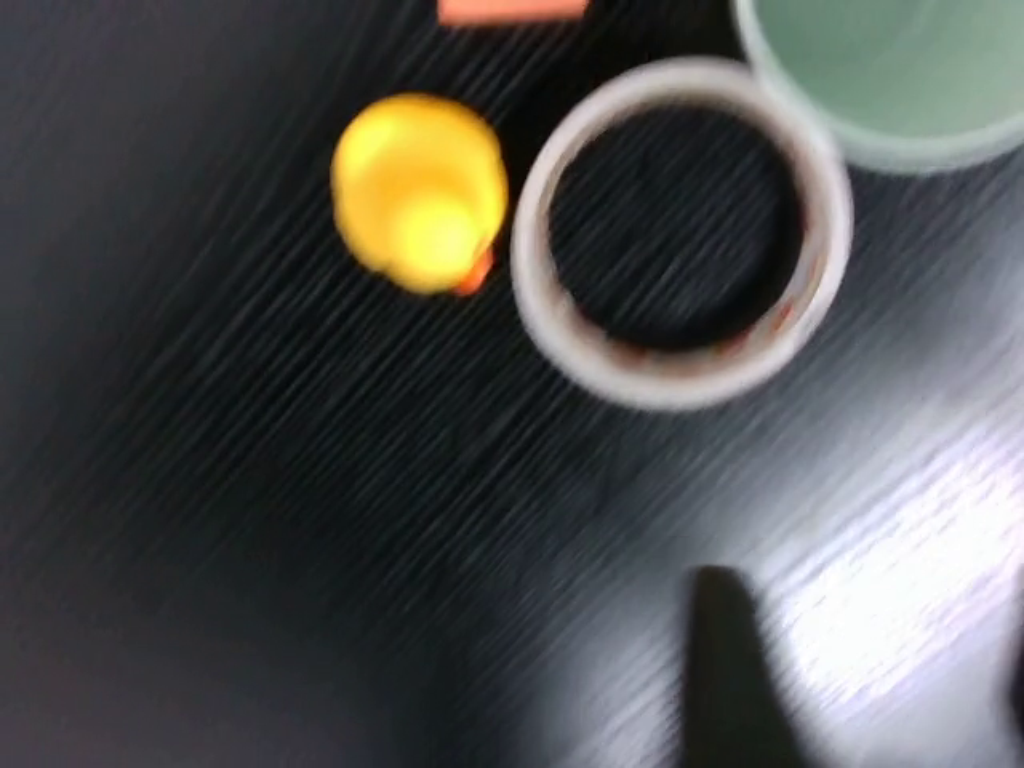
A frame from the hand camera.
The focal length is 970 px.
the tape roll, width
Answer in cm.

Roughly 9.7 cm.

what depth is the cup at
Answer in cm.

Around 27.9 cm.

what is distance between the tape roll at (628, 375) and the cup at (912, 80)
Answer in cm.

Around 11.6 cm.

